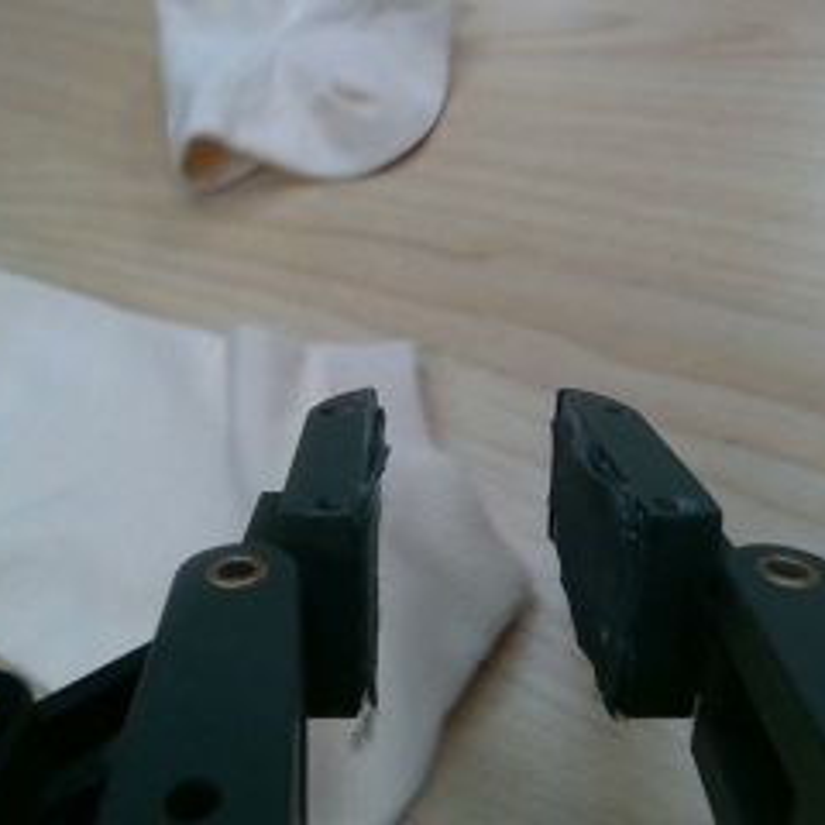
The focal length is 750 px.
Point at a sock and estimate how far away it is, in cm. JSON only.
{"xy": [304, 80], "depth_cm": 20.3}
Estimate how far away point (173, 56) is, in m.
0.22
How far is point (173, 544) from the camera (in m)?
0.14
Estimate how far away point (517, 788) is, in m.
0.11
